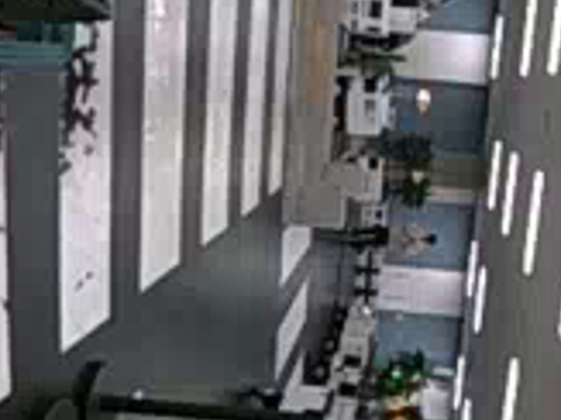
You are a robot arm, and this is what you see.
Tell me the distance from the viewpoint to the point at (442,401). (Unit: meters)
Approximately 12.79 metres.
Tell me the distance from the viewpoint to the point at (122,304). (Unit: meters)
Approximately 3.21 metres.
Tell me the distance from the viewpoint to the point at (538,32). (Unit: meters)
Approximately 9.57 metres.
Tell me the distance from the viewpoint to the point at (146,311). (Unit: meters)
Approximately 3.50 metres.
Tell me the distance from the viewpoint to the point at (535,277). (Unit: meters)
Approximately 8.06 metres.
